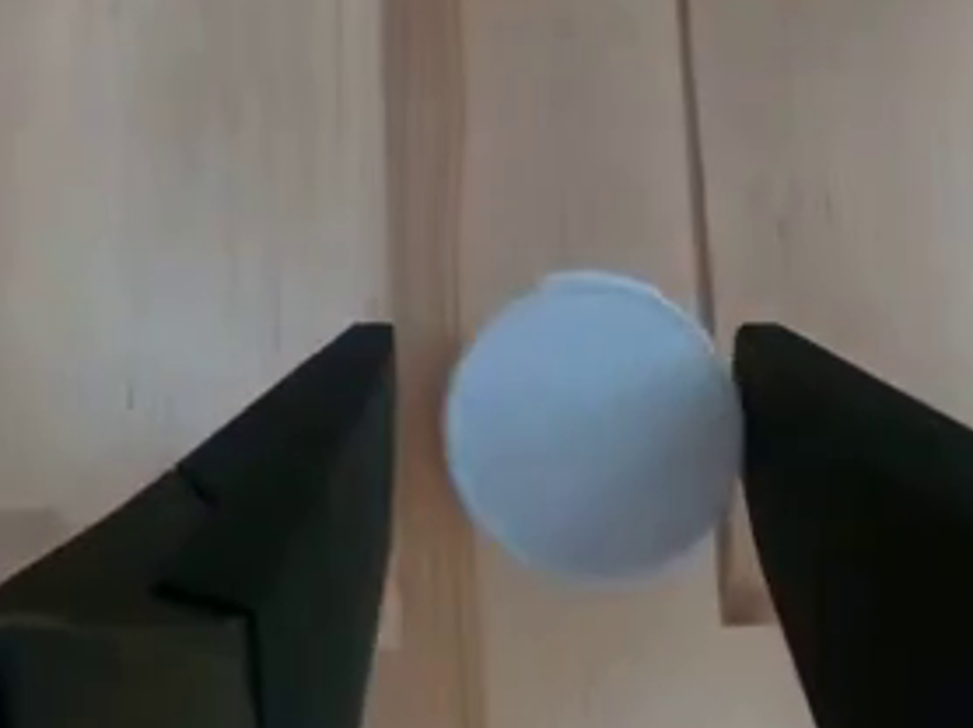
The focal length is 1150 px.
- Find the true width of the pale cap at pixel (586, 425). I need it in centimetres. Round it. Tell me briefly.
- Roughly 3 cm.
- How far does the camera sit from the pale cap at pixel (586, 425)? I need it in centimetres. Round it. Tell me briefly.
- It's roughly 10 cm from the lens.
